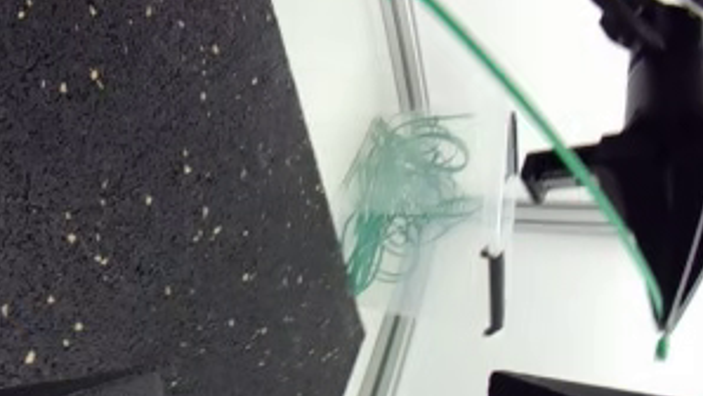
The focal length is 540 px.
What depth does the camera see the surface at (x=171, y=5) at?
Close to 11.5 inches.

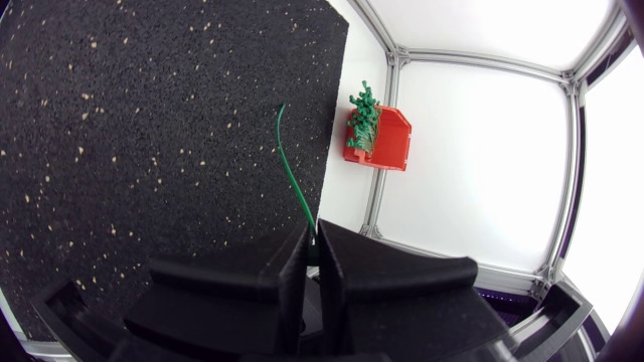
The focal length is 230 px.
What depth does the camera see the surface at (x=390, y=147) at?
Close to 25.9 inches.

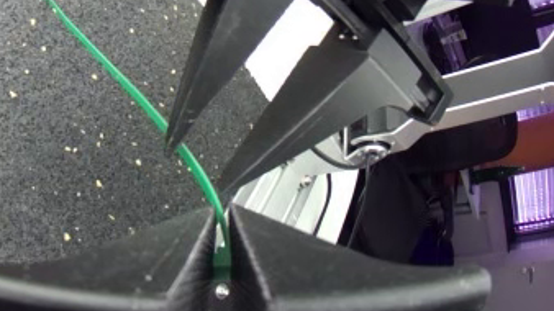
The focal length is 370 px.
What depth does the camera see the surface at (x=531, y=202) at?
Close to 95.4 inches.

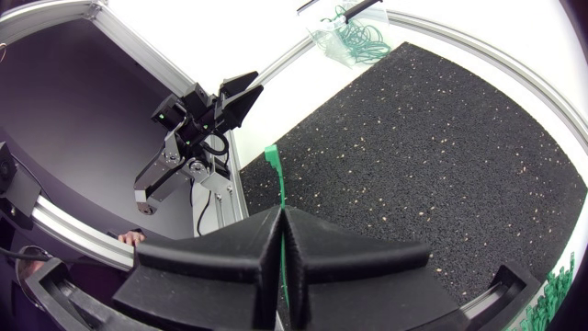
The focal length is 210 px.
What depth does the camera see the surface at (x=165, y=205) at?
Close to 56.2 inches.

